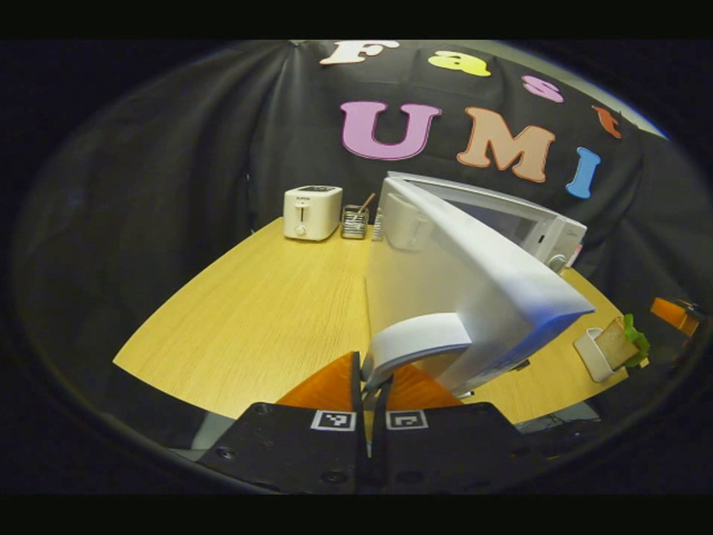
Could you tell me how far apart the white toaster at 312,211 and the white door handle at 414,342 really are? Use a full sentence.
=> A string stretched from the white toaster at 312,211 to the white door handle at 414,342 would measure 52cm.
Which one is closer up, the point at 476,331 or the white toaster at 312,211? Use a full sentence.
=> Measured from the camera, the closer of the point at 476,331 and the white toaster at 312,211 is the point at 476,331.
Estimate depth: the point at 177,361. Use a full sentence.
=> From the look of it, the point at 177,361 is 23cm from the camera.
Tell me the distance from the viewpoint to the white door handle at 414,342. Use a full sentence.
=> From where the picture was taken, the white door handle at 414,342 is about 10cm away.
